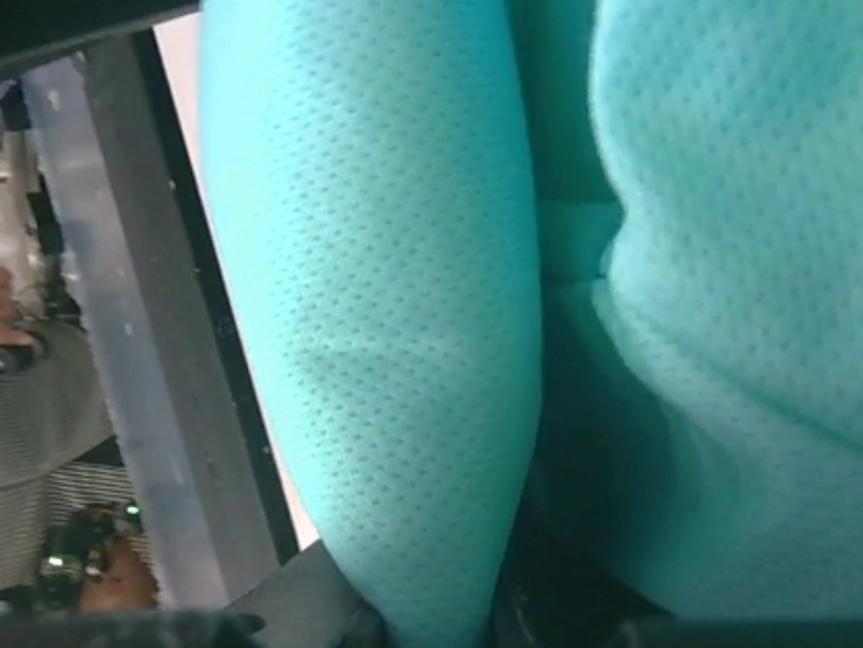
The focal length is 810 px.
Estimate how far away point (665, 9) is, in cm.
9.1
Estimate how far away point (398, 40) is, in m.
0.096
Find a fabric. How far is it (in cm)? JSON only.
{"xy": [385, 280], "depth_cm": 9.5}
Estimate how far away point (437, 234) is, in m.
0.096
